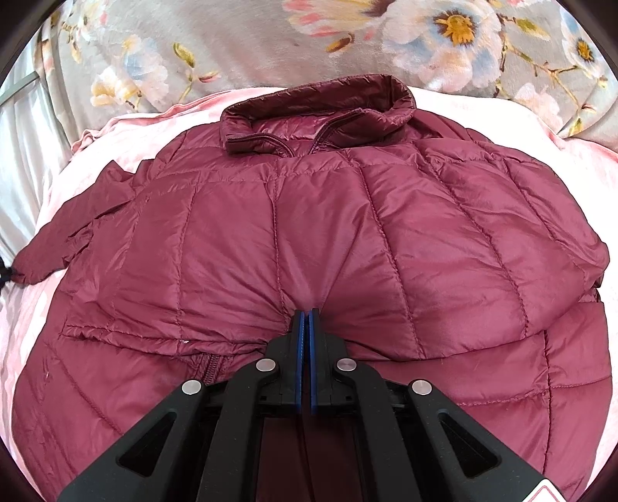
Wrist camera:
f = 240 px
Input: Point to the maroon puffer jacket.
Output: (x=309, y=232)
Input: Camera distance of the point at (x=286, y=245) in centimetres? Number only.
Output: 13.9
